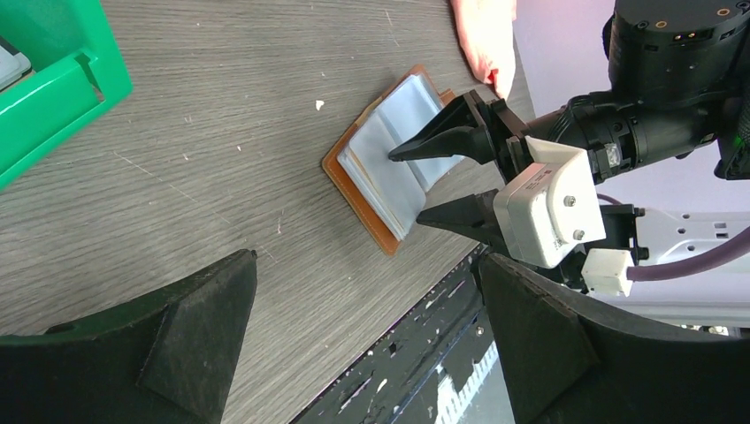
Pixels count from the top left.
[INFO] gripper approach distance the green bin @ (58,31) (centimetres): 6.2
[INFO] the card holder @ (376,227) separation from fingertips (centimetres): 17.1
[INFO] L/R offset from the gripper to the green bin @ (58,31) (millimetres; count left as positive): +116
